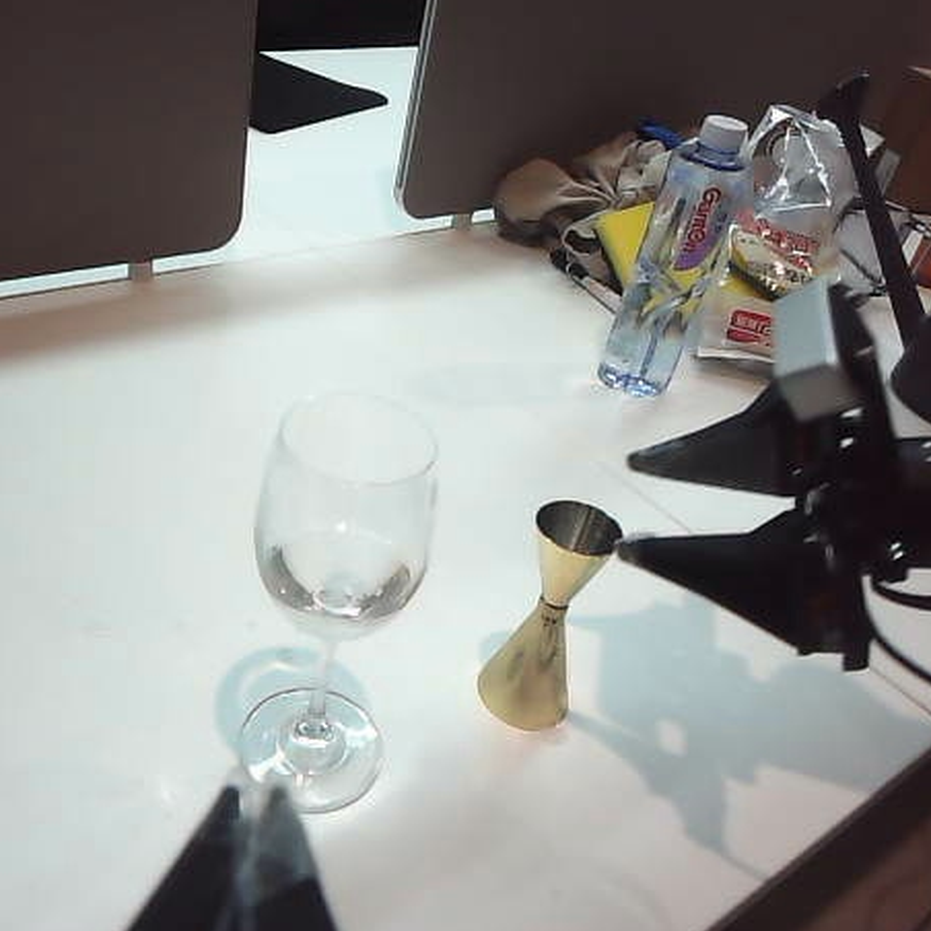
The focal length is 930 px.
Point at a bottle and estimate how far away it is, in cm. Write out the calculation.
Position in the image: (707, 182)
Endpoints: (634, 395), (729, 118)
Apparent size = sqrt((729 - 634)**2 + (395 - 118)**2) = 293 px
Physical size ~ 24.1 cm
Depth = focal length * physical size / apparent size = 930 * 24.1 / 293 = 76.5 cm
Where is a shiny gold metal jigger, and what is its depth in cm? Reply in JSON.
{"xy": [524, 680], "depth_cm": 51.6}
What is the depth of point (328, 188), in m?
1.16
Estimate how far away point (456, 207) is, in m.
1.07
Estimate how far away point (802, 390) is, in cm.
37.1
